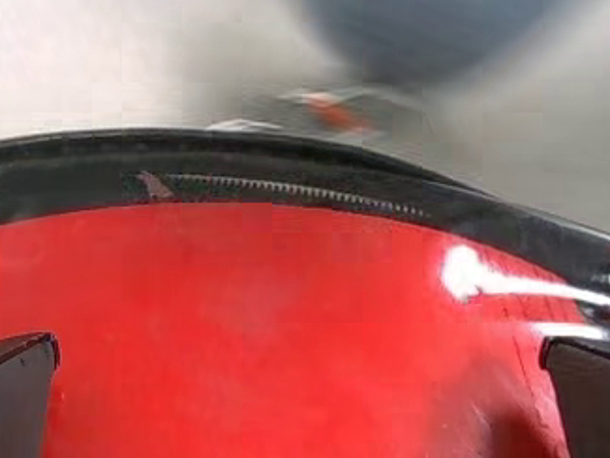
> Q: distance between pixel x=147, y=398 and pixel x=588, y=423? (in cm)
distance from pixel x=147, y=398 to pixel x=588, y=423 is roughly 6.0 centimeters
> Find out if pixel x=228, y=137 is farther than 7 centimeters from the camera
Yes.
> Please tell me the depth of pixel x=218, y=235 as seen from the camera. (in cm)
From the lens, pixel x=218, y=235 is about 13.2 centimeters away.
